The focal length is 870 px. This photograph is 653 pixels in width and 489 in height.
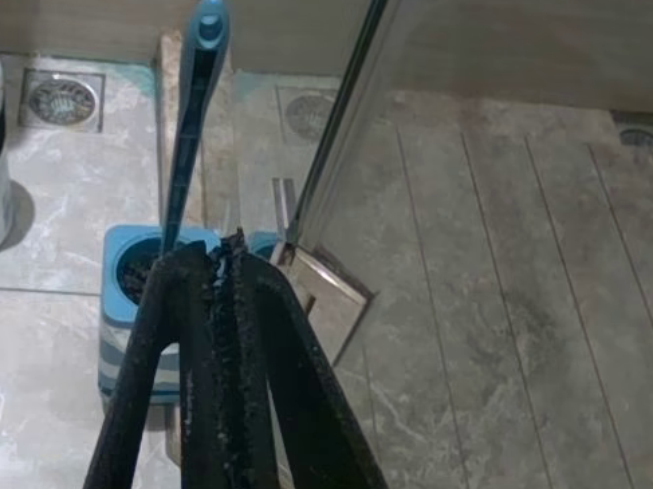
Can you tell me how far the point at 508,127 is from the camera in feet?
1.354

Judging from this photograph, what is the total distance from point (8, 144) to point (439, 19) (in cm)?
67.4

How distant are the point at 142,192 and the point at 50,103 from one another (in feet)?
0.538

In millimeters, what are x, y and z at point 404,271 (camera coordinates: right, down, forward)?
(39, 16, 497)

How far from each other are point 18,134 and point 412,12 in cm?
67.5

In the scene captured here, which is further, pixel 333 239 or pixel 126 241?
pixel 126 241

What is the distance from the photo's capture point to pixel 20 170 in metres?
0.915

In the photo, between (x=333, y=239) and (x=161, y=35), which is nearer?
(x=333, y=239)

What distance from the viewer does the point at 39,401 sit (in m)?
0.760

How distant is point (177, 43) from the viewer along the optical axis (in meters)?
1.015

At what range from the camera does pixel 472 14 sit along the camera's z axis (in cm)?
38.4

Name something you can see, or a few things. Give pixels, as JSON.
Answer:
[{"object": "toilet brush", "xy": [195, 126]}]

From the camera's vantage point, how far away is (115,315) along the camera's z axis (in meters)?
0.638

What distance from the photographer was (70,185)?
3.031 feet

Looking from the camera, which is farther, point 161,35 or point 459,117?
point 161,35

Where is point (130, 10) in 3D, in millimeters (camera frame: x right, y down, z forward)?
(-231, -275, 1007)

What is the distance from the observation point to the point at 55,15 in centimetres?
99.3

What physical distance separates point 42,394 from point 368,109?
0.479 m
